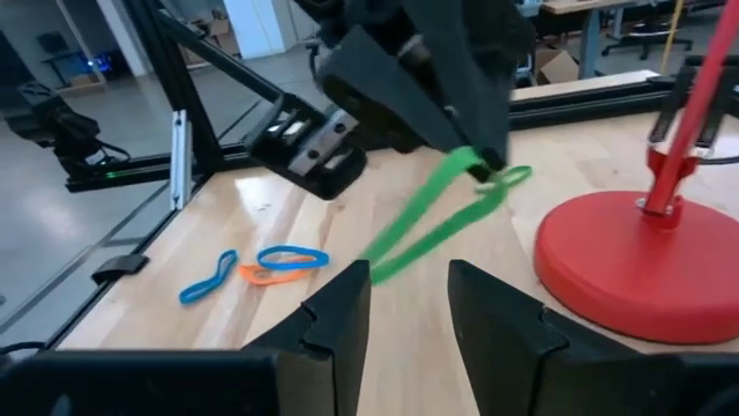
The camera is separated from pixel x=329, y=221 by forty-two centimetres.
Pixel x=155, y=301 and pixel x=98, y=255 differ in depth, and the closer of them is pixel x=155, y=301.
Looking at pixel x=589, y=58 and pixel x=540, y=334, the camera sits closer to pixel x=540, y=334.
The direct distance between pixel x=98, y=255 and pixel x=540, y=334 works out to two hundred fifty-four centimetres.
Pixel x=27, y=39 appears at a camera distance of four hundred thirty centimetres.
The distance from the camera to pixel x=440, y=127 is twelve centimetres.
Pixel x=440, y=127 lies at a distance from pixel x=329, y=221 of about thirty-one centimetres.
